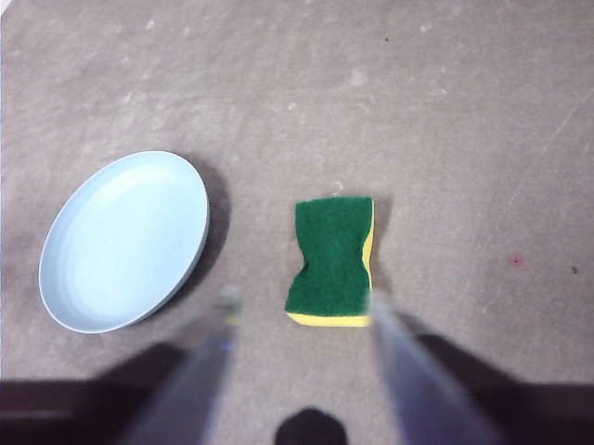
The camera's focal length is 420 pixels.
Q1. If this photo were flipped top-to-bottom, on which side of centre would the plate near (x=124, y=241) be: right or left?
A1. left

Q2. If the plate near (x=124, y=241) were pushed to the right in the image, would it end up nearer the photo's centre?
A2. yes

